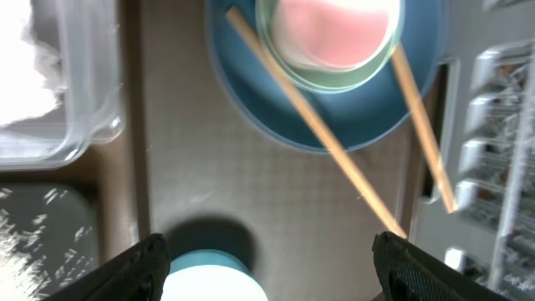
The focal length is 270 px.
**Question:** Check whether the dark blue plate located at (363, 112) sits less than 400mm away from the jaw tips. (Y/N)
**Answer:** Y

